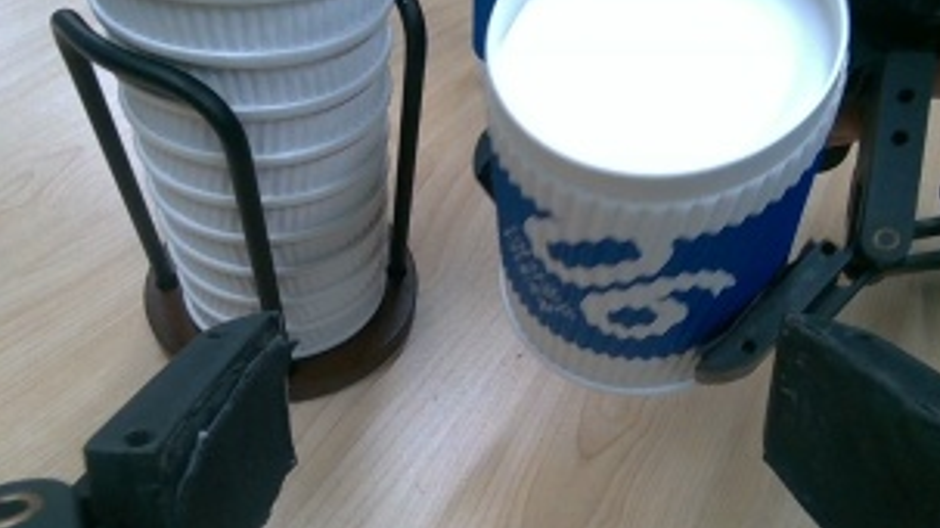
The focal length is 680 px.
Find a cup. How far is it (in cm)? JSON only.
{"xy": [668, 45], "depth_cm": 11.4}
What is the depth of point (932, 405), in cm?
6.9
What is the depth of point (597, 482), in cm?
24.2
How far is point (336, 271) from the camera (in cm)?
22.5
